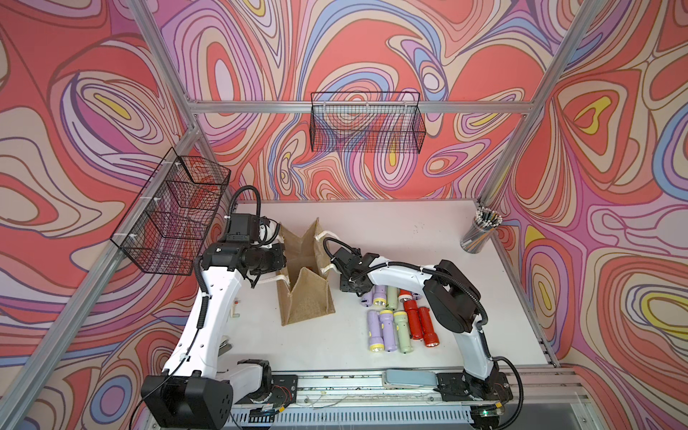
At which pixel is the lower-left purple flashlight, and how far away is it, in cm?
(376, 345), 80.0 cm
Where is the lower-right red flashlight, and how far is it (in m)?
(431, 338), 0.817 m
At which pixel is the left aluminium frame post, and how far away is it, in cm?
(198, 125), 94.6 cm
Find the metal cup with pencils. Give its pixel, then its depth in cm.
(485, 221), 92.0 cm
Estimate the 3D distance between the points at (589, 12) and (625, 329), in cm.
81.9
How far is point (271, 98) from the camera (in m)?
0.908
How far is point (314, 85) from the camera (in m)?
0.877
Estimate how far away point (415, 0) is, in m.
0.728
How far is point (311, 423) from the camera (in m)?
0.703
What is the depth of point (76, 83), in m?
0.547
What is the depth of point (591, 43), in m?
0.715
